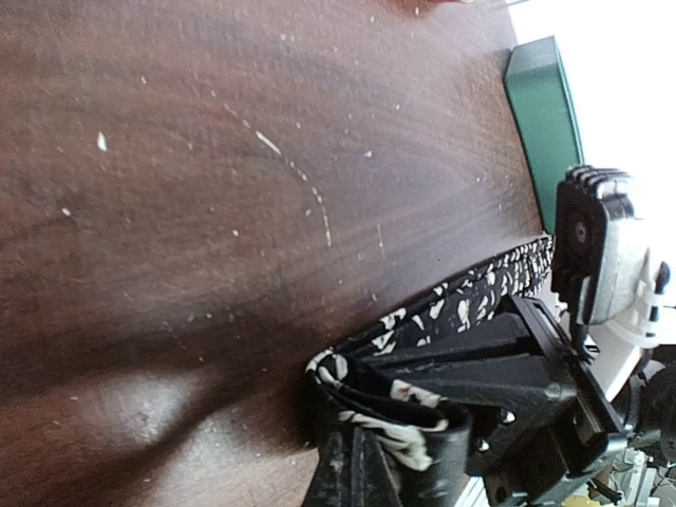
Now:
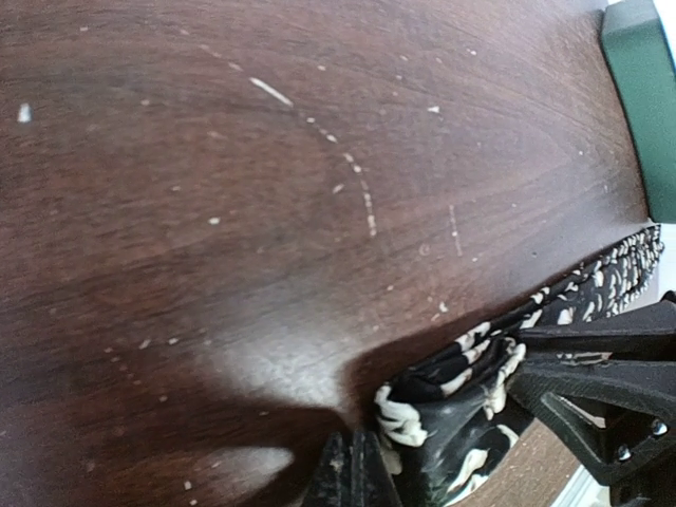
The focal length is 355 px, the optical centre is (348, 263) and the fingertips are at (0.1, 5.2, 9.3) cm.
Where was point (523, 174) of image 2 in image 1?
[430, 199]
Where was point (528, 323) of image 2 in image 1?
[435, 310]
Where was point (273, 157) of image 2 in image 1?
[270, 190]
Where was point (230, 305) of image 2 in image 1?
[245, 291]
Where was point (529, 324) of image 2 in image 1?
[436, 311]
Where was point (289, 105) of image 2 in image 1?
[279, 153]
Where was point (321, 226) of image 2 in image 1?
[298, 238]
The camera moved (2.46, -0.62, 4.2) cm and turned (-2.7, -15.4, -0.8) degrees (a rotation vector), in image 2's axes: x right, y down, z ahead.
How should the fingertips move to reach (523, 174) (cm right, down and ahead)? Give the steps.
In image 1: (430, 199)
Lens distortion: too large to triangulate
Depth by eye ~ 15.2 cm
Right of the camera ~ 8.4 cm
Down from the camera ~ -4.2 cm
From the fingertips = (right, down, depth) - fingertips = (8.4, -4.2, 15.2) - (0.1, 5.2, 9.3) = (8.3, -9.4, 5.9) cm
Would the fingertips close on that exact spot? no
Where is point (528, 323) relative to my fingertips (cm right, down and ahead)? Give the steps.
In image 1: (435, 310)
Lens distortion: too large to triangulate
Depth by eye ~ 14.0 cm
Right of the camera ~ 7.9 cm
Down from the camera ~ 2.6 cm
From the fingertips = (right, down, depth) - fingertips = (7.9, 2.6, 14.0) - (0.1, 5.2, 9.3) = (7.8, -2.6, 4.7) cm
Would the fingertips close on that exact spot? no
